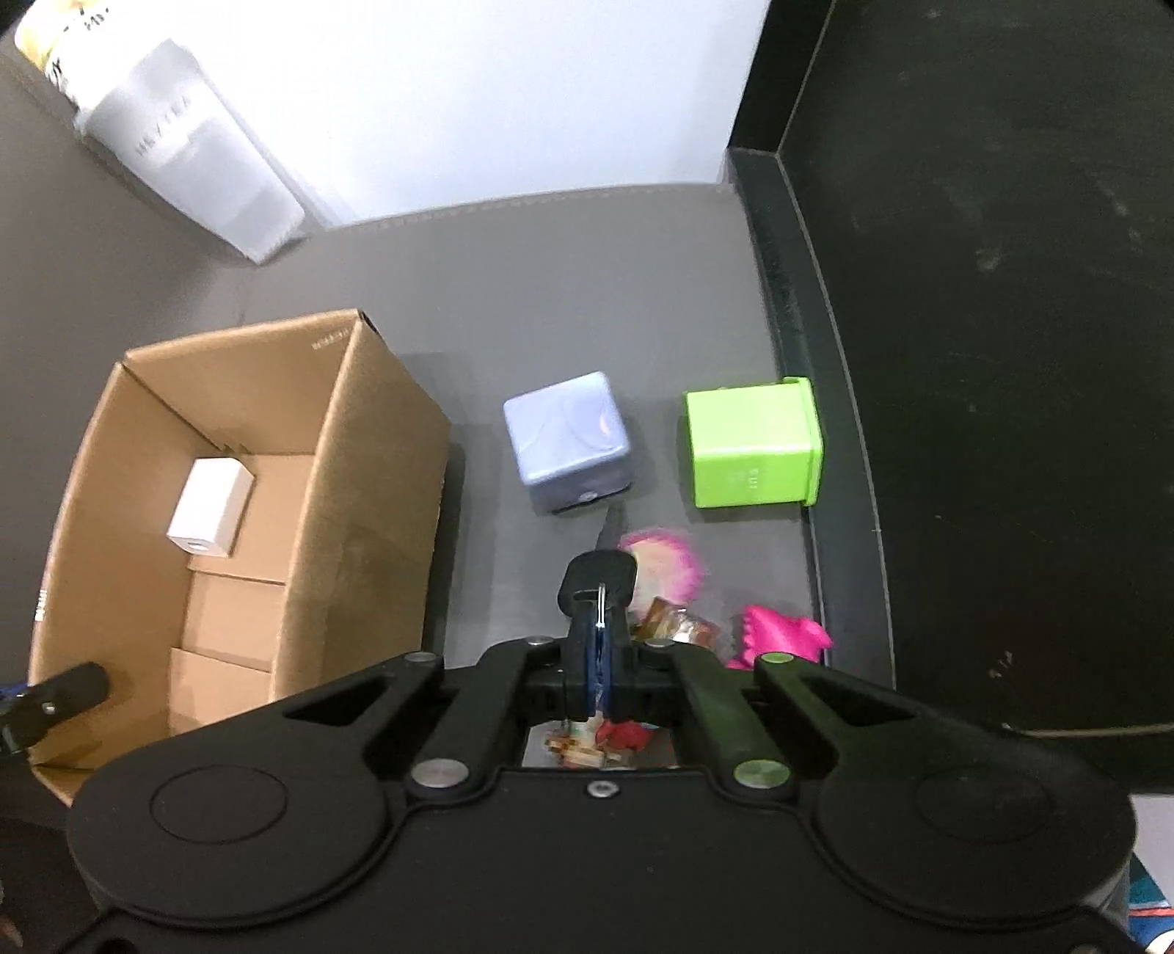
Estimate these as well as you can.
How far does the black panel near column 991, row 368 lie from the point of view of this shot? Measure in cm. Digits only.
14.7
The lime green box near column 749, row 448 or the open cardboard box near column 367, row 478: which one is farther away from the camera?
lime green box
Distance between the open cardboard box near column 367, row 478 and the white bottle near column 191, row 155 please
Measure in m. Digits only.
0.254
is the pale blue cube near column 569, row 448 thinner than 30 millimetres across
no
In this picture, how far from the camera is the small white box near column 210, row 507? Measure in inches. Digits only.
8.1
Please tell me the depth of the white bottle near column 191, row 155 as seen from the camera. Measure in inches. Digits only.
7.9
